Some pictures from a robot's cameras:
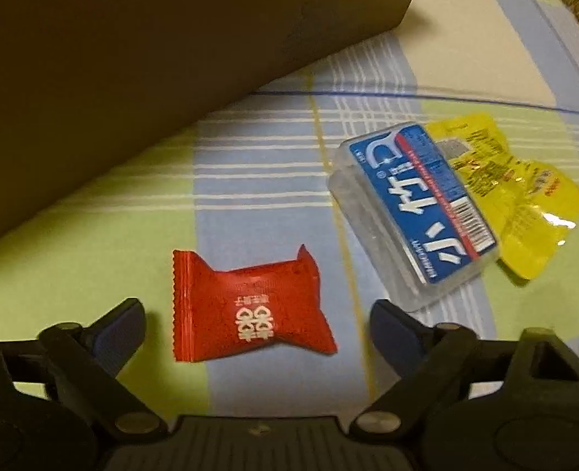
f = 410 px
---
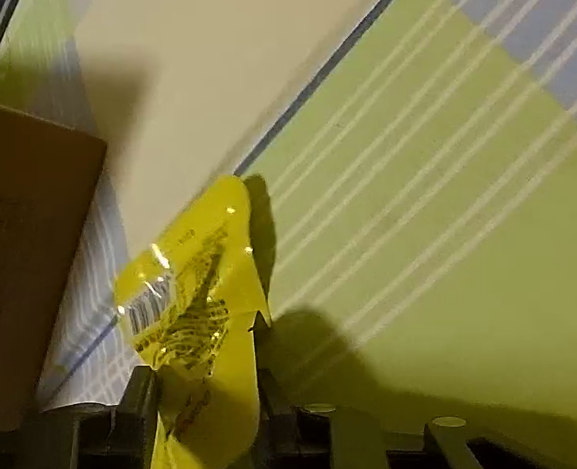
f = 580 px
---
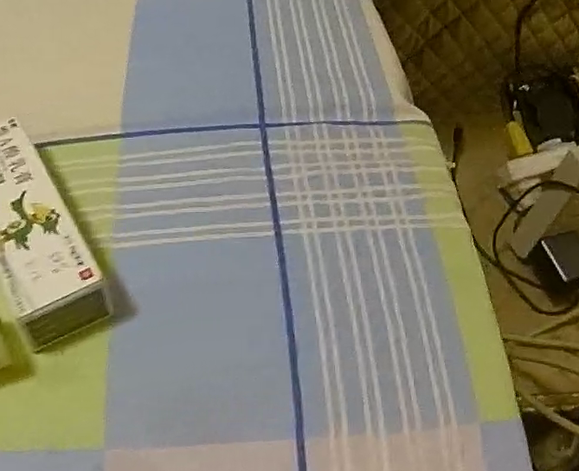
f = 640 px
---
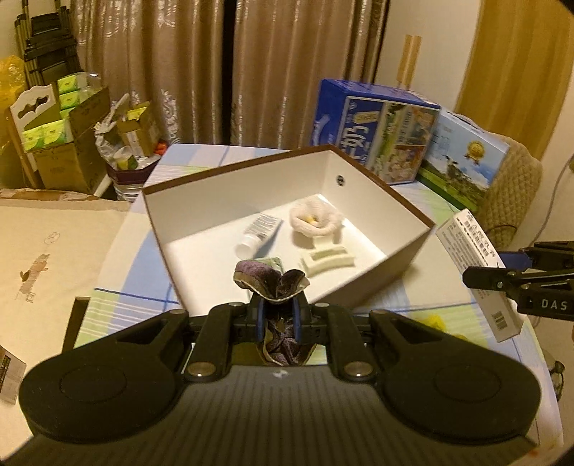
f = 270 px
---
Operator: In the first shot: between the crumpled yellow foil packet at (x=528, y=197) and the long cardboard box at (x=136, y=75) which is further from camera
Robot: The crumpled yellow foil packet.
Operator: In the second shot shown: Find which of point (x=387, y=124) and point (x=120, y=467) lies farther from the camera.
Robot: Point (x=387, y=124).
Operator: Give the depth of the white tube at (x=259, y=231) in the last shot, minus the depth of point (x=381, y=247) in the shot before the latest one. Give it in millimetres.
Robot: 125 mm.
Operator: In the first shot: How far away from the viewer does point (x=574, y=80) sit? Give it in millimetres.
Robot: 309 mm.
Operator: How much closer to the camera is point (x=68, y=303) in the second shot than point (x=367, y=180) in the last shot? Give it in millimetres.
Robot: 177 mm.
